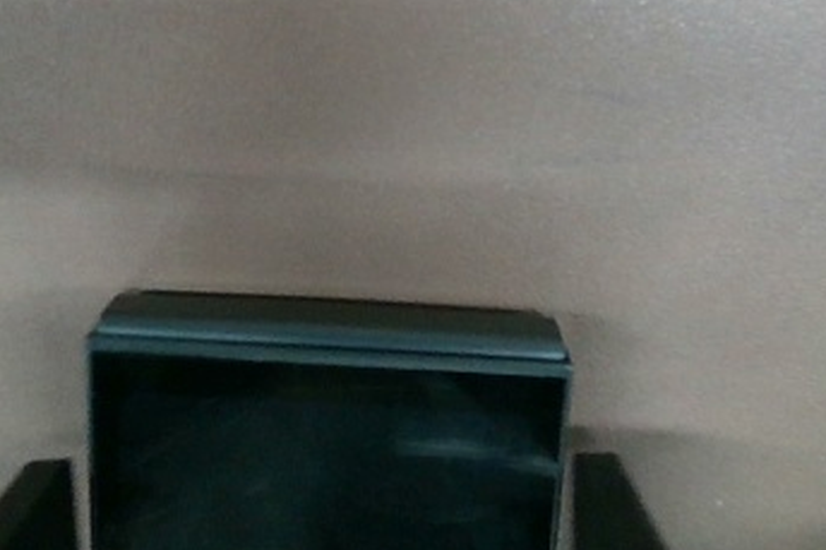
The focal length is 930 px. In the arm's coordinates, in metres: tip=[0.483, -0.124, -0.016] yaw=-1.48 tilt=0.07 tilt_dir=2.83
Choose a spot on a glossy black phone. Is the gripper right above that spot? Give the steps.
Glossy black phone: at (318, 512)
Where the gripper would land: (323, 481)
Offset right in the picture ≈ 0.002 m
Offset up in the picture ≈ 0.012 m, ignoring height (the point only appears below the landing spot because of the viewpoint)
Picture right, in the arm's axes = (cos(yaw), sin(yaw)) = (cos(-1.48), sin(-1.48)) = (0.091, -0.996)
Picture up, in the arm's axes = (-sin(yaw), cos(yaw)) = (0.996, 0.091)
Move = offset right * picture right + offset up * picture up = 0.002 * (0.091, -0.996) + 0.012 * (0.996, 0.091) = (0.012, -0.001) m
Target = tip + move = (0.483, -0.124) + (0.012, -0.001) = (0.495, -0.125) m
Distance to move = sqrt(0.012^2 + (-0.001)^2) = 0.012 m
Lined up (within 0.02 m)? 0.012 < 0.02, so yes
